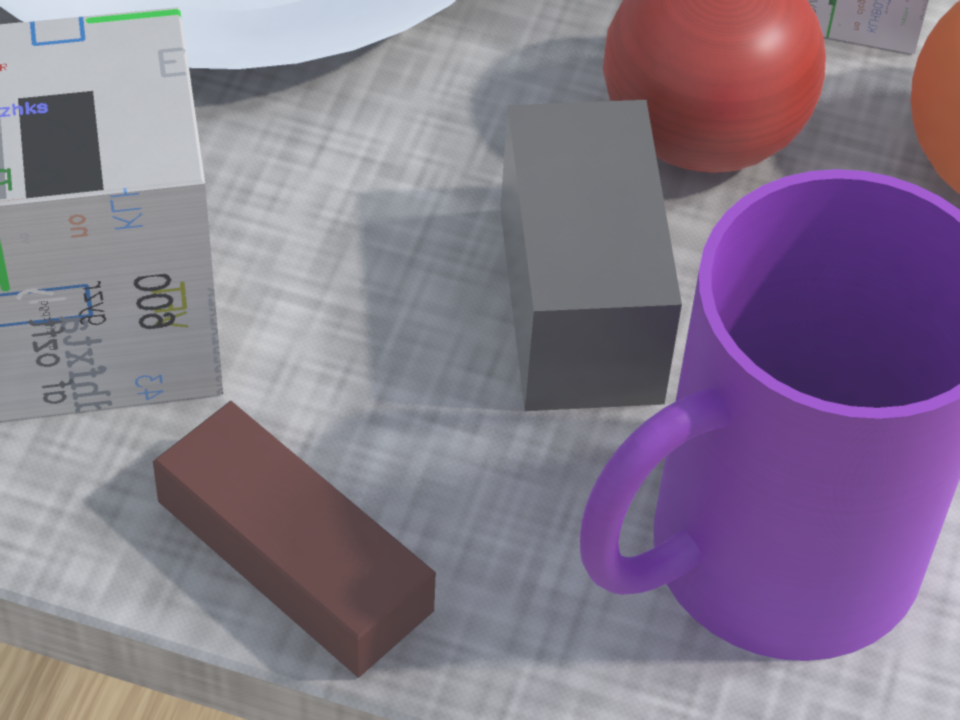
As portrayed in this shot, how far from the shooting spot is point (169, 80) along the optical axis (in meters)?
0.622

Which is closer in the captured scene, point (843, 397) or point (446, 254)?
point (843, 397)

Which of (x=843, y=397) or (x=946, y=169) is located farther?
(x=946, y=169)

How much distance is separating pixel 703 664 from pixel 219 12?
27.9 centimetres

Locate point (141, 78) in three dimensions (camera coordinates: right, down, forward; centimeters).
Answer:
(-9.0, -7.5, 62.2)

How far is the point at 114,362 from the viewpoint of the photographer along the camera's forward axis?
655 mm

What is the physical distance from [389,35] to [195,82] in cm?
6.7

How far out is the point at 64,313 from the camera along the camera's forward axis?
63.4 cm

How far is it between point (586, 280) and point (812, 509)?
10.8cm

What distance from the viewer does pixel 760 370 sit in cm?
54.7

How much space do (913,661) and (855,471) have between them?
9.7 centimetres

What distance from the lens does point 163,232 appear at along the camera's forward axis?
614mm

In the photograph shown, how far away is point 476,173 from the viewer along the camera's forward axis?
2.400 ft

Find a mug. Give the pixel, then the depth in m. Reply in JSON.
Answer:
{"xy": [783, 467], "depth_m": 0.563}

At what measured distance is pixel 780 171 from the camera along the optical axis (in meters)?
0.737

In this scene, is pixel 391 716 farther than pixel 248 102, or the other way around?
pixel 248 102

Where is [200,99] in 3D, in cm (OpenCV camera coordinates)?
(-9.0, -8.3, 74.6)

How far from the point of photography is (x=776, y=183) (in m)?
0.582
